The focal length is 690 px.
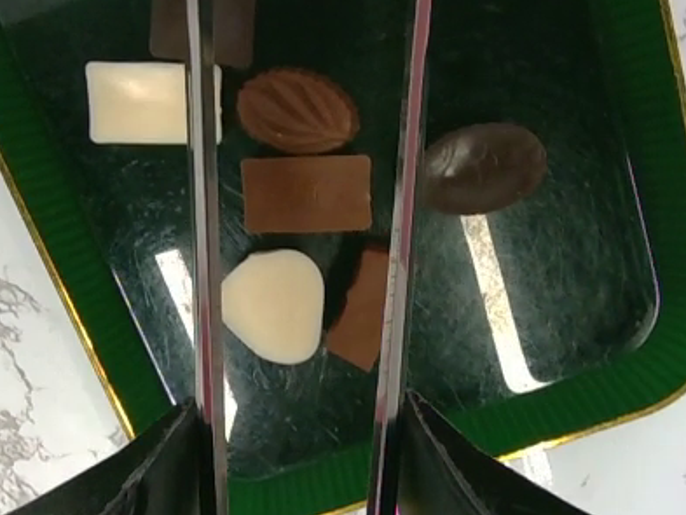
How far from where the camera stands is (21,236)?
21.3 cm

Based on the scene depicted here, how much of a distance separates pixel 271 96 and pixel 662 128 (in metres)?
0.110

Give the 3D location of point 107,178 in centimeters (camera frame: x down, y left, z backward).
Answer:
(-2.4, 7.2, -20.8)

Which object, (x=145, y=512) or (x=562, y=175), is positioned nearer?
(x=145, y=512)

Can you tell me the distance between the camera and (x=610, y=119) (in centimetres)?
21.3

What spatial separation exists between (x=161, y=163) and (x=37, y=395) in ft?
0.296

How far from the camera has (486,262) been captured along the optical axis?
0.219m

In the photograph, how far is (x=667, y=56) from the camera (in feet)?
0.629

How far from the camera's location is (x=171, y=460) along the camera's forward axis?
10.2 centimetres

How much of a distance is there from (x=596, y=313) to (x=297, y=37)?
0.415 feet

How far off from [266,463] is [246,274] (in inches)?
2.86

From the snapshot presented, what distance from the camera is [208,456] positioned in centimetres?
13.1

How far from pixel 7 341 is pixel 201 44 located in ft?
0.387

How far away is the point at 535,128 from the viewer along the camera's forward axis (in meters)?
0.212

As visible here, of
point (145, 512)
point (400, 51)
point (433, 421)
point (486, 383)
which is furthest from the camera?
point (486, 383)

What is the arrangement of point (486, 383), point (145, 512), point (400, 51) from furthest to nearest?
point (486, 383), point (400, 51), point (145, 512)

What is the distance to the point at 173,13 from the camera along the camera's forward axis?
0.183 metres

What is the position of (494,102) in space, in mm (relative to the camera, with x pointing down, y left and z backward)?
(-46, -45, -210)

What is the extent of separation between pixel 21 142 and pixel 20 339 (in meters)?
0.067

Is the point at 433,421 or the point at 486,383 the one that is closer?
the point at 433,421

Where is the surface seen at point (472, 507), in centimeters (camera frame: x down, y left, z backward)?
(3.1, -1.6, -8.3)

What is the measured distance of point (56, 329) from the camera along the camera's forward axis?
21.9 centimetres
